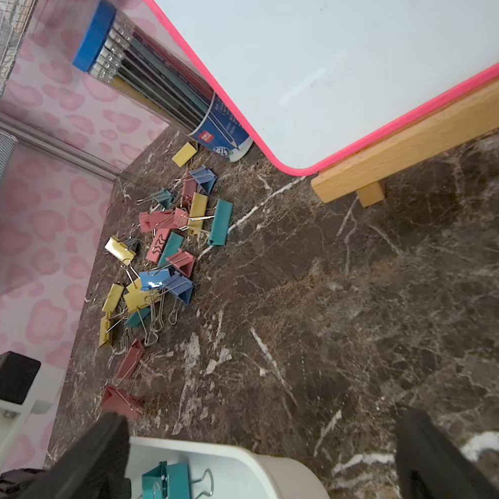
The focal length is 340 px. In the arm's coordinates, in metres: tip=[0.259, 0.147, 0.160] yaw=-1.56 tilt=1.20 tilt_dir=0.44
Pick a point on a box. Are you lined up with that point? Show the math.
Box: pixel (278, 485)
Spot straight below the gripper: (461, 446)
Error right in the image ≈ -0.080 m
Error up in the image ≈ -0.017 m
Image right, in the arm's axes = (cos(yaw), sin(yaw)) = (cos(-1.56), sin(-1.56)) = (0.011, -1.000)
Image up, in the arm's axes = (-sin(yaw), cos(yaw)) = (1.000, 0.011)
Move = error right × image right + error up × image up = -0.080 × (0.011, -1.000) + (-0.017) × (1.000, 0.011) = (-0.018, 0.080) m
Goal = tip + move = (0.259, 0.147) + (-0.018, 0.080) = (0.241, 0.227) m
Length of the move = √((-0.018)² + 0.080²) = 0.082 m
Lined up (within 0.02 m)? 0.082 ≥ 0.02, so no
